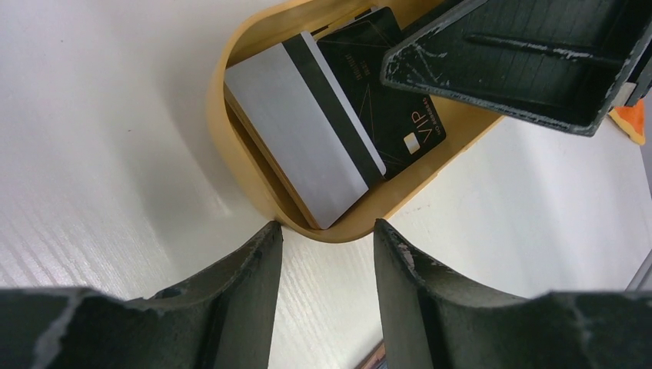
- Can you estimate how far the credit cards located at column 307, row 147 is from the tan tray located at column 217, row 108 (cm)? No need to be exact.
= 5
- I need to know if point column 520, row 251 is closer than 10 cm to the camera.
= No.
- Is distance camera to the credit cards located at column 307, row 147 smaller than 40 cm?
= Yes.
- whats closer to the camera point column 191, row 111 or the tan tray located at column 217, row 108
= tan tray located at column 217, row 108
